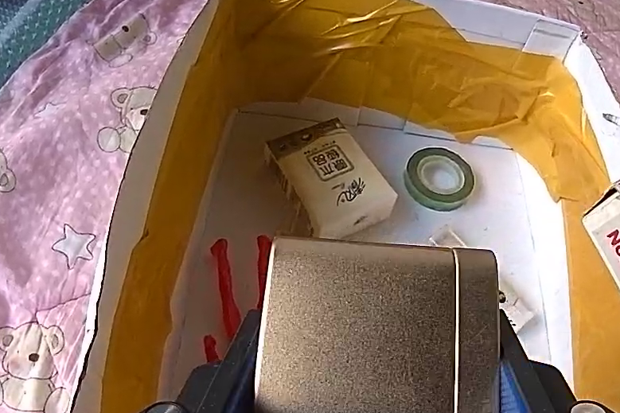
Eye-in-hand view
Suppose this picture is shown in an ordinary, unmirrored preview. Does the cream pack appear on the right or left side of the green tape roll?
left
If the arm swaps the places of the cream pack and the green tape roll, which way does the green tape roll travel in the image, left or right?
left
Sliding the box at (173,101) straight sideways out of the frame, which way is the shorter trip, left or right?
left
